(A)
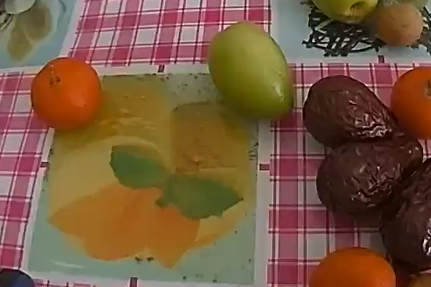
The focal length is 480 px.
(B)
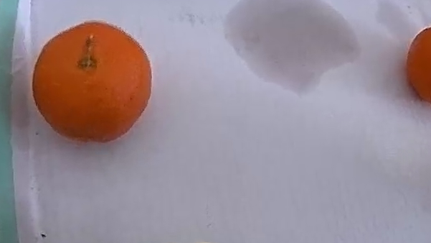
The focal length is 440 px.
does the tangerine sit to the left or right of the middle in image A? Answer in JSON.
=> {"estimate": "right"}
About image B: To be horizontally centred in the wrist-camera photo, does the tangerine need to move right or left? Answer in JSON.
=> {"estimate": "right"}
